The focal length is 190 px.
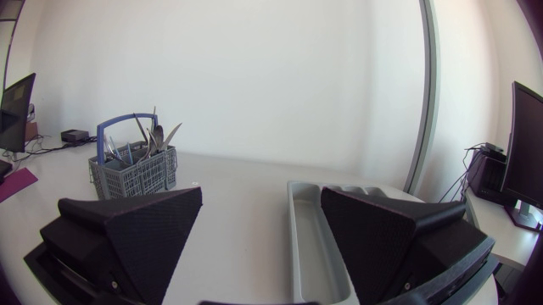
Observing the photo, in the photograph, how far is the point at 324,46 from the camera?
0.701m

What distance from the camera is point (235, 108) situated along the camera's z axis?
78.4 cm

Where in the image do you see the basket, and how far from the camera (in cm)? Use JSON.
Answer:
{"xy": [132, 170], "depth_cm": 33.7}

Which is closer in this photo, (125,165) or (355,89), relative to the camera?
(125,165)

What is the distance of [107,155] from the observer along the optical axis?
0.334 m

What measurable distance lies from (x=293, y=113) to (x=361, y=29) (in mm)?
507

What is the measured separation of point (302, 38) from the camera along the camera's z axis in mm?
701

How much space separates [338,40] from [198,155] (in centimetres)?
78.4

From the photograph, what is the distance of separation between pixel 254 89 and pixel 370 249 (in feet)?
2.485

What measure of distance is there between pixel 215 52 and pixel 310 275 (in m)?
0.817

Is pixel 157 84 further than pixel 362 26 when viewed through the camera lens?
Yes

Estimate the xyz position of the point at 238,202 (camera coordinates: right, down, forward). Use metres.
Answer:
(-0.065, 0.156, 0.486)

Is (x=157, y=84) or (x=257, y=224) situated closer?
(x=257, y=224)

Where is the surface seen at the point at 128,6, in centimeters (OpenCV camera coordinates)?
(-76.7, -77.5, 67.6)

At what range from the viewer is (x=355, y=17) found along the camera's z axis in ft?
2.141

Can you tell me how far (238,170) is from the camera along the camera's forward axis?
0.698m

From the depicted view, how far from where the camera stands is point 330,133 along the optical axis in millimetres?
784

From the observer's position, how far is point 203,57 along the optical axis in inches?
29.18

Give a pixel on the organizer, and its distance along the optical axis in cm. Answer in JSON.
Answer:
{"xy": [307, 229], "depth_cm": 39.0}
